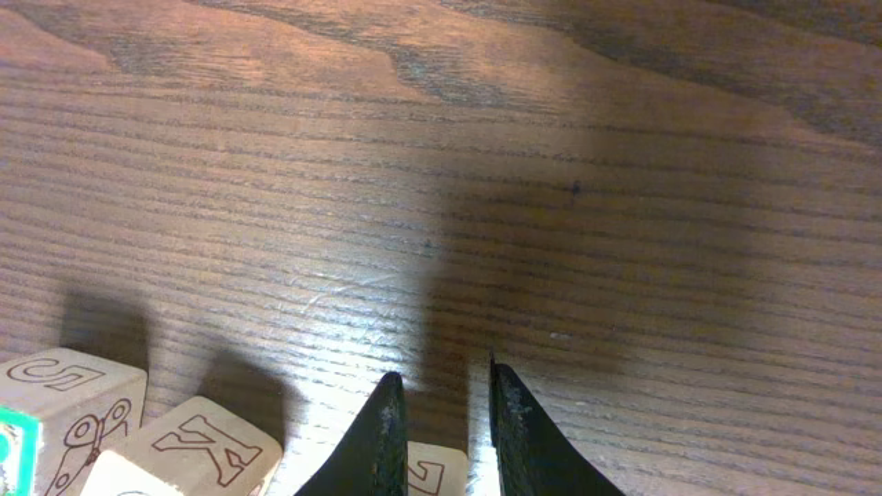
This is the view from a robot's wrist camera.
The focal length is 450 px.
lateral and vertical end effector move to the pale block at [200, 453]	left 5.5 cm / down 1.6 cm
lateral move to align with the green-edged block at [25, 453]	left 8.9 cm
the green-edged block at [25, 453] vertical alignment error from the gripper axis, hand camera	down 1.0 cm
